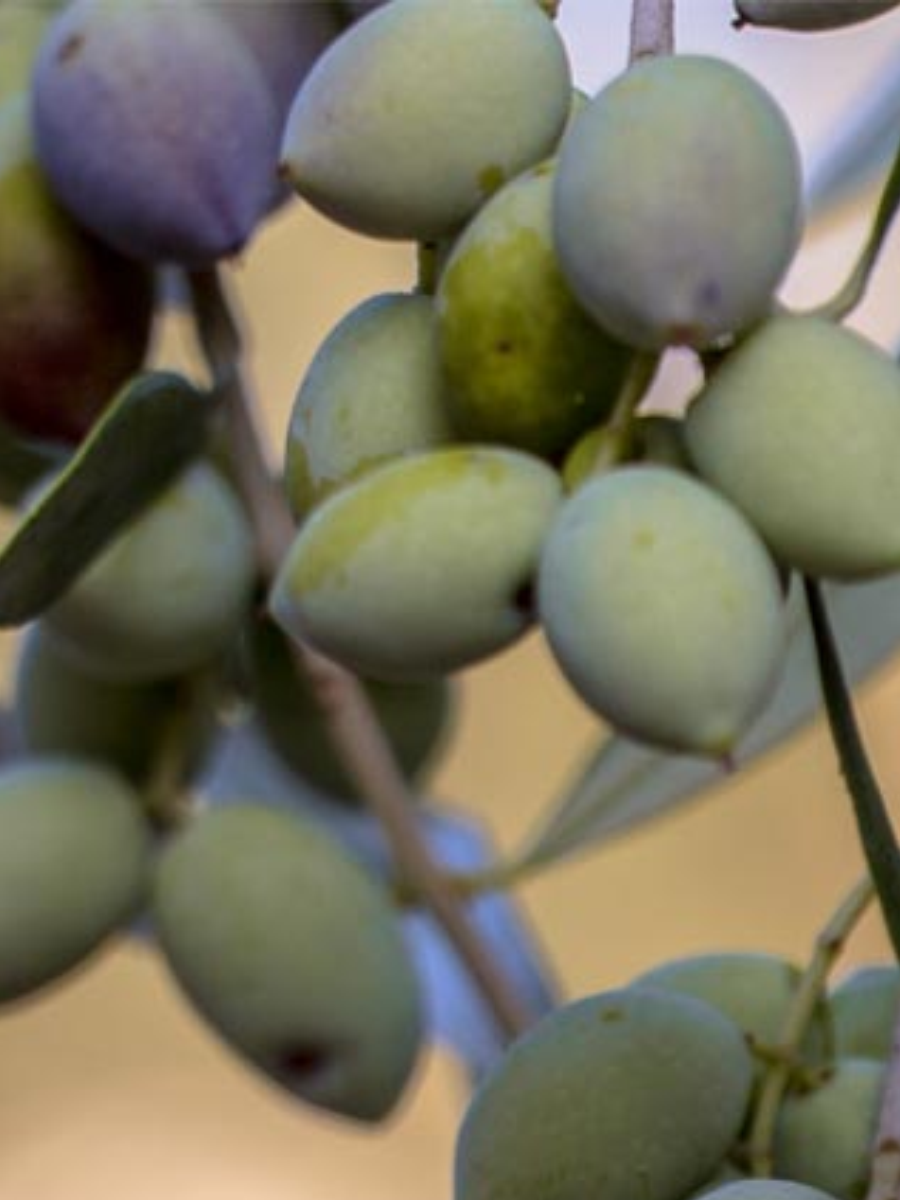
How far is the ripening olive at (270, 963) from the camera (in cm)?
85.8
